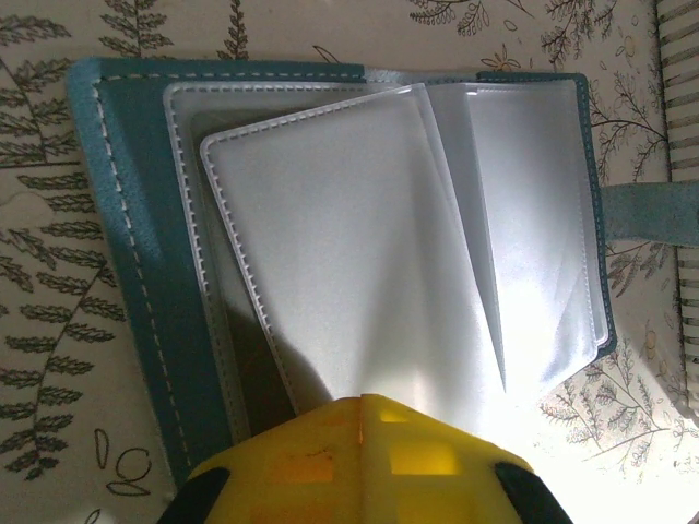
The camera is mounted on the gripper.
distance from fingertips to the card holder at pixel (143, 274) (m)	0.05
